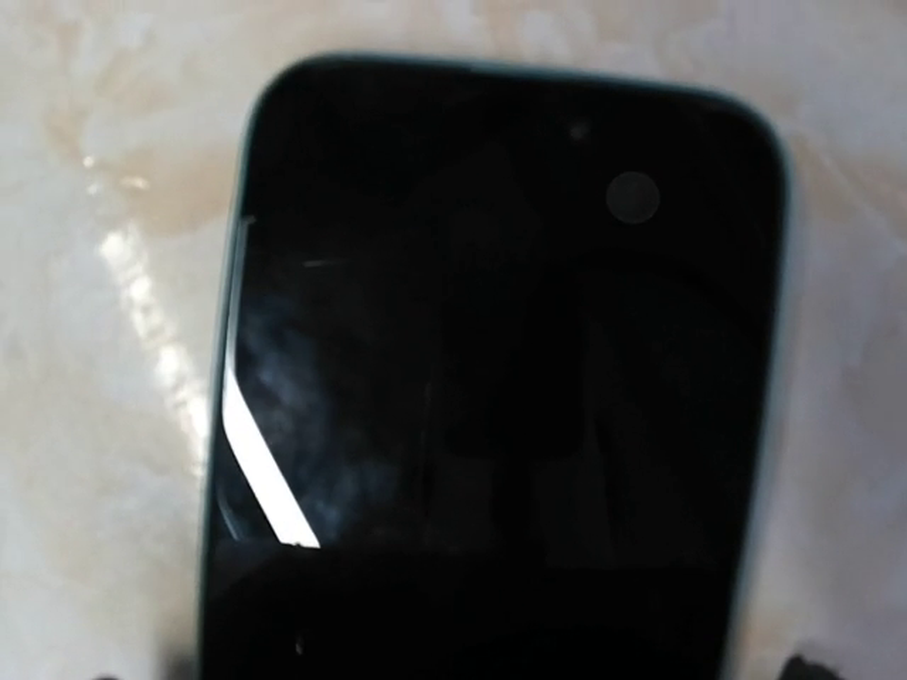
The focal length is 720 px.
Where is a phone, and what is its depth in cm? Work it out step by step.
Position in the image: (502, 286)
Edges: (218, 362), (765, 400)
Size in pixels = √((765 − 218)² + (400 − 362)²) = 548 px
Actual size ≈ 7.6 cm
Distance = focal length × actual size / size in pixels = 720 × 7.6 / 548 = 10.0 cm
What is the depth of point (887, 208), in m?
0.094
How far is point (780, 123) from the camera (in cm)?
9.6
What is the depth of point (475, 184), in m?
0.092
